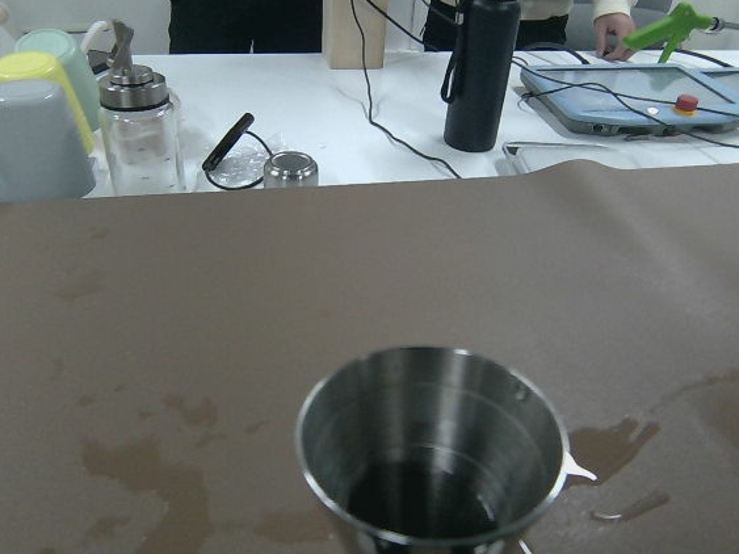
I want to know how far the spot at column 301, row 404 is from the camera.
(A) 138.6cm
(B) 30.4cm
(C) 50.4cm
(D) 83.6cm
B
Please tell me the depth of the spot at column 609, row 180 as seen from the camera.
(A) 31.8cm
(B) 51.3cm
B
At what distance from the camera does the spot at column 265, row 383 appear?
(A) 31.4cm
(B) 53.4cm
A
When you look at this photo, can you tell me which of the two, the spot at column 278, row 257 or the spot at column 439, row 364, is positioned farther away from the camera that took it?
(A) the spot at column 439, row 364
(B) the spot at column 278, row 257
B
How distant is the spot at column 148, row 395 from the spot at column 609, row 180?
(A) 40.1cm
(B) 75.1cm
A
